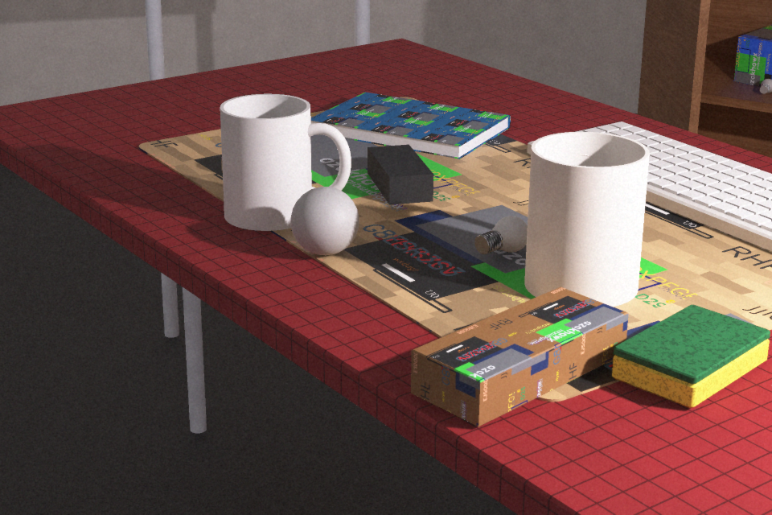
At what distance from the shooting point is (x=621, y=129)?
1.422 m

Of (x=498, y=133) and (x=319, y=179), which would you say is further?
(x=498, y=133)

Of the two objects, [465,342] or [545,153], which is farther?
[545,153]

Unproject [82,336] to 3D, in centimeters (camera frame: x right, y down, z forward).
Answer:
(-58.6, 15.3, 266.8)

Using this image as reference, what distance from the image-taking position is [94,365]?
255.5 centimetres

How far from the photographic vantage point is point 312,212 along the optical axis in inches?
43.96

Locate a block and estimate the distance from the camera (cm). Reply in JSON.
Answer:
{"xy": [400, 175], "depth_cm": 125.7}

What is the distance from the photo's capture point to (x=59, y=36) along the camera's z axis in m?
3.572

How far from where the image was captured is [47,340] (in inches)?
104.36

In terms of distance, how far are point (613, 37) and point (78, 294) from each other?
1.851m

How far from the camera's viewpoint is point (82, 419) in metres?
2.369

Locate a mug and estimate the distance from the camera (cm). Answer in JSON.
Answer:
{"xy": [270, 158], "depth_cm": 117.4}

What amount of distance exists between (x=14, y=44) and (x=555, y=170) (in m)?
2.791

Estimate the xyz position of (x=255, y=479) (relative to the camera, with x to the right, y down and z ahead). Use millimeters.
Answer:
(-208, 352, 2195)

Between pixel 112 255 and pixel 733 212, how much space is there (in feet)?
6.746

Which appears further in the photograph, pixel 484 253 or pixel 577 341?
pixel 484 253

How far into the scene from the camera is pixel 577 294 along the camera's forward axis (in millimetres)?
996

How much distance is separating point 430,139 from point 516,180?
116 mm

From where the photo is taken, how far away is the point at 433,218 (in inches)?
48.42
